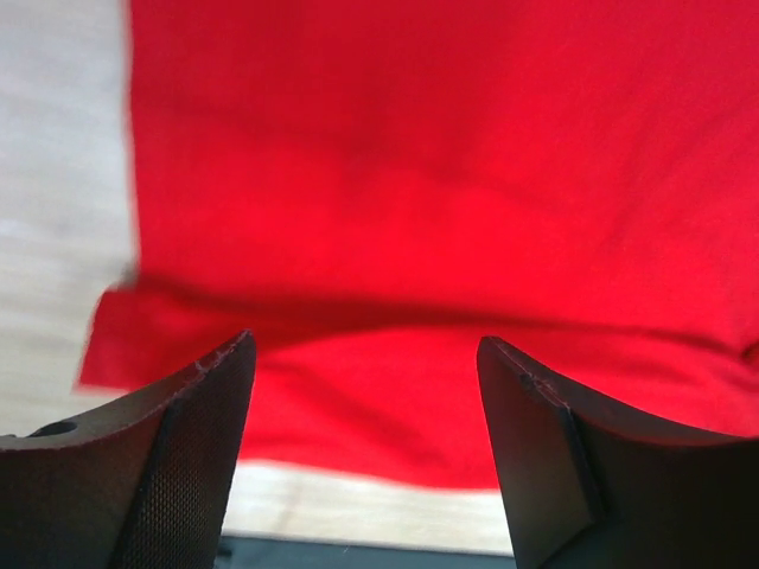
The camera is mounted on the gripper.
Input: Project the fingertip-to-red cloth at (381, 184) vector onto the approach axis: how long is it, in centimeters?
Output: 8.5 cm
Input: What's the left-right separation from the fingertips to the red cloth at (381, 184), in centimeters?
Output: 0.4 cm right
